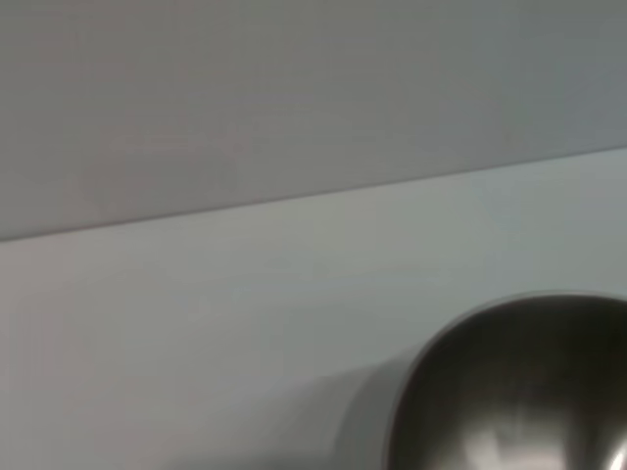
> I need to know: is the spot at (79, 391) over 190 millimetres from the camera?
Yes.
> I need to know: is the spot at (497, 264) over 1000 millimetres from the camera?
No.
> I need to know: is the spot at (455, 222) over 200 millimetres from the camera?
Yes.
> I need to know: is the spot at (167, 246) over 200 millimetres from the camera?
Yes.
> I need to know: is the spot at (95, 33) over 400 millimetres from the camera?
No.
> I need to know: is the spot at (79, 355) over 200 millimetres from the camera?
Yes.
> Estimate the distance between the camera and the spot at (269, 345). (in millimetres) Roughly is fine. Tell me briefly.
370 millimetres.
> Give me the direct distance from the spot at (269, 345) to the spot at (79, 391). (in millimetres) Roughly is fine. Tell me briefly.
Around 111 millimetres.
